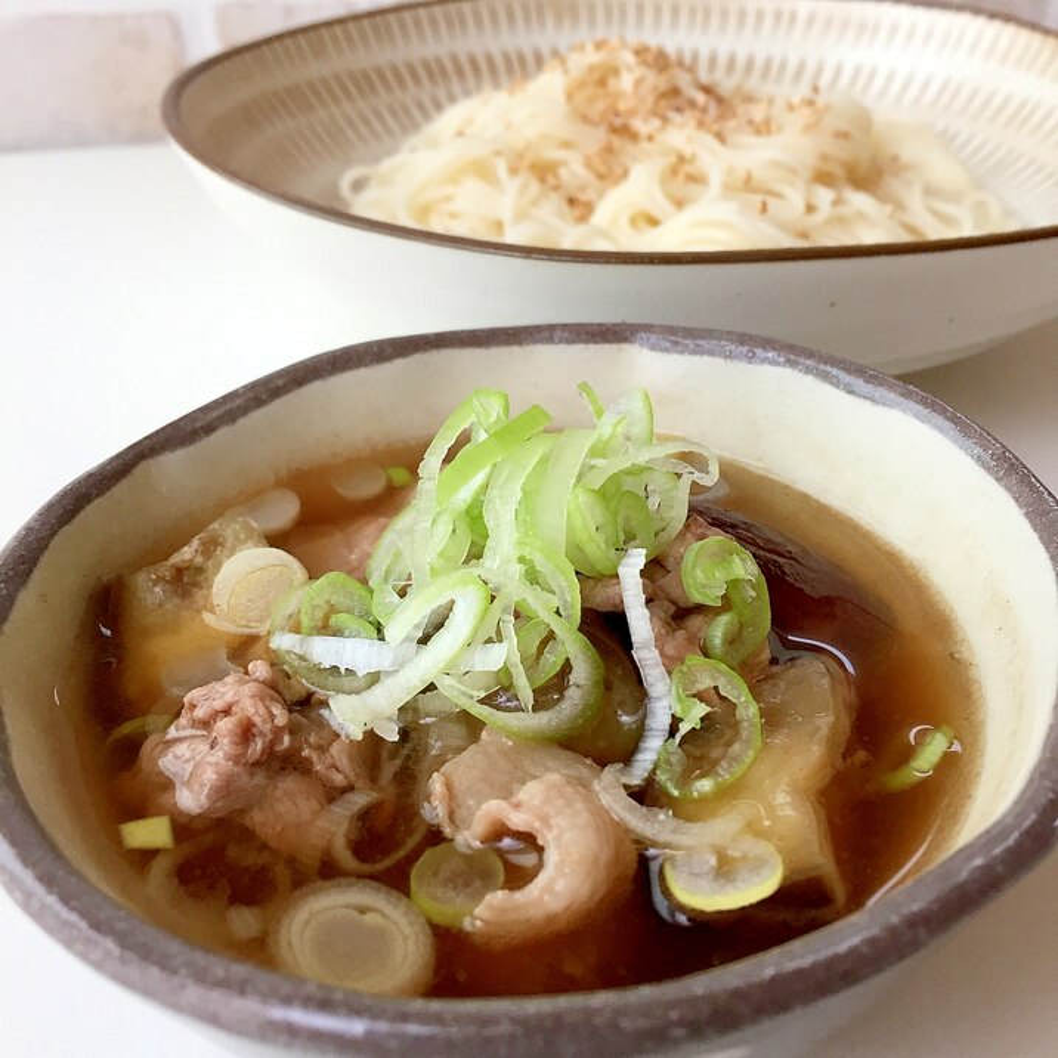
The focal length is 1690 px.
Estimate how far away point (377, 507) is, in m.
0.28
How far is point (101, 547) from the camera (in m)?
0.24
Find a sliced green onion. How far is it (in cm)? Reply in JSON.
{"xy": [644, 665], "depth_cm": 23.0}
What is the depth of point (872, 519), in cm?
26.3
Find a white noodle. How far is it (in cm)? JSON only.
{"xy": [671, 166], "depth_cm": 39.1}
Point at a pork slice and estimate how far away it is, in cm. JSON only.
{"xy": [563, 868], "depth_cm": 21.2}
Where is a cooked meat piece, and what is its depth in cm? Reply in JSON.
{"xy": [253, 758], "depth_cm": 22.4}
